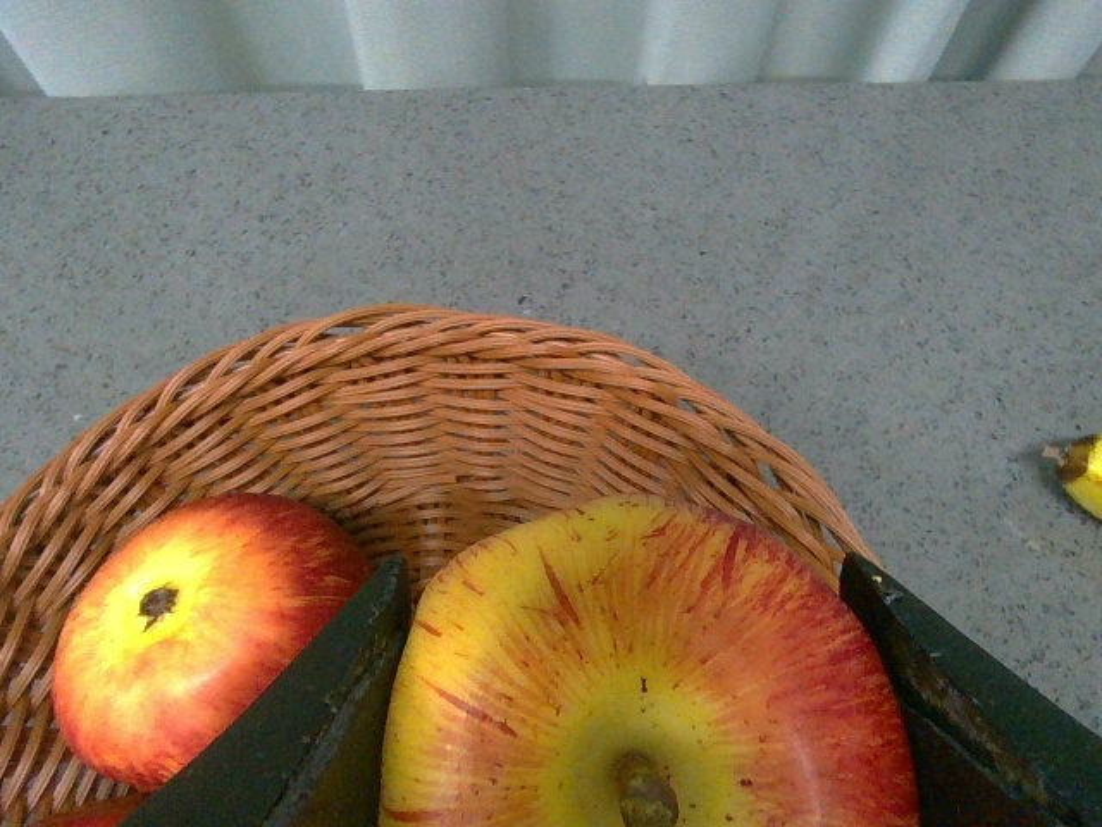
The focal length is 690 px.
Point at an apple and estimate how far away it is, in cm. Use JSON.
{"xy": [629, 659], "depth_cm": 7.5}
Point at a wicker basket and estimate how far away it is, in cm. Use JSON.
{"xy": [434, 426], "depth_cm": 21.1}
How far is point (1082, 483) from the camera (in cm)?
22.8
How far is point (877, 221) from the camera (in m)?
0.311
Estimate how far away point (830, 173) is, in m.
0.326
